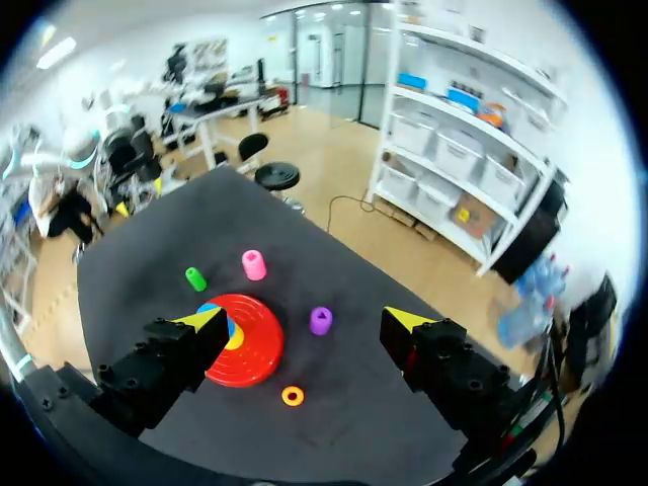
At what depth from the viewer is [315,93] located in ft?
11.437

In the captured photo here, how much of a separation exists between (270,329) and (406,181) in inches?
54.86

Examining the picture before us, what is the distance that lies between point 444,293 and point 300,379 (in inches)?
50.02

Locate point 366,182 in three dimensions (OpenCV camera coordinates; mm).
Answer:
(511, -506, 1933)

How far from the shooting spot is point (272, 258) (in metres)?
0.455

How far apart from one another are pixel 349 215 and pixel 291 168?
57.2cm

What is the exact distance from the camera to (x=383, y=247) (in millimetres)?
1431

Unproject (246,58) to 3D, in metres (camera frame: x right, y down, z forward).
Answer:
(-1.211, -3.316, 2.809)

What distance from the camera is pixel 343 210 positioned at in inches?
65.89

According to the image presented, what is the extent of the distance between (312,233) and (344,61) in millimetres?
3635

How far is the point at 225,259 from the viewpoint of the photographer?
44.7 centimetres

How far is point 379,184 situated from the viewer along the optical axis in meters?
1.602

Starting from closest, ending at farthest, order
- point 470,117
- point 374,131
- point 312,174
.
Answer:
1. point 470,117
2. point 312,174
3. point 374,131

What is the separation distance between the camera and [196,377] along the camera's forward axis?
0.061 m

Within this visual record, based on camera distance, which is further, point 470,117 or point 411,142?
point 411,142

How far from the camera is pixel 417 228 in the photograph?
1.477 metres

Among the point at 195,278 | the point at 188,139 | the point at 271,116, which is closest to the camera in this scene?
the point at 195,278

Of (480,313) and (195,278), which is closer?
(195,278)

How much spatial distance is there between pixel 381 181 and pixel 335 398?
1585mm

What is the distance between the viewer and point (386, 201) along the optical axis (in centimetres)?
166.2

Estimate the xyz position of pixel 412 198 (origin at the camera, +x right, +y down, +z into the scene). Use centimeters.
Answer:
(76.1, -28.3, 147.7)

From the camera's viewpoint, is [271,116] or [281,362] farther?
[271,116]

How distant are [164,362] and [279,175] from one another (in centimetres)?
138.8
